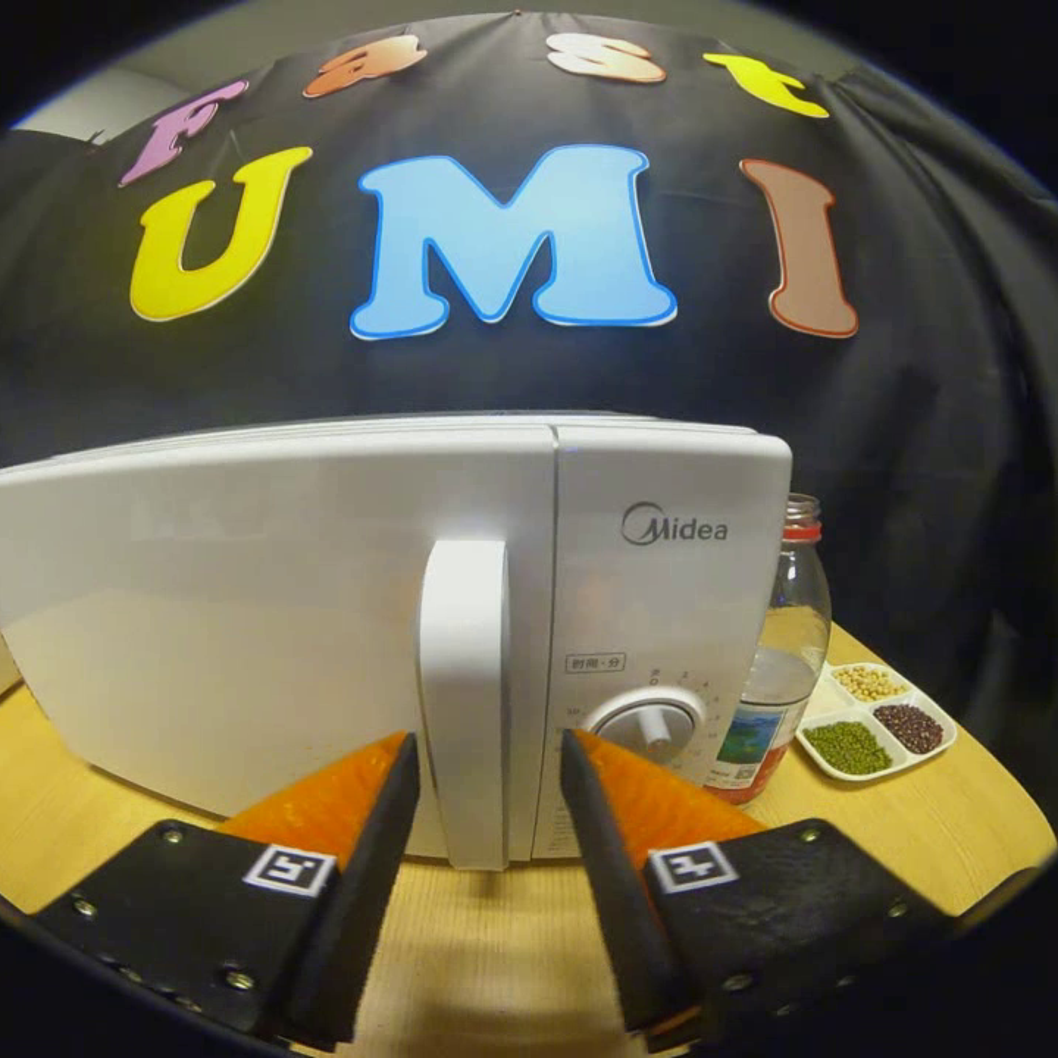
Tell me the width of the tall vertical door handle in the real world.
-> 2.0 cm
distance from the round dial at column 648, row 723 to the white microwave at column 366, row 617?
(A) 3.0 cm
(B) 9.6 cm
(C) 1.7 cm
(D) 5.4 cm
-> B
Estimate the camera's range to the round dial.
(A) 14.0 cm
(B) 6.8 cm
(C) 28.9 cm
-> A
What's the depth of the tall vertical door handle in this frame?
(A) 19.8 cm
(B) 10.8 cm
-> B
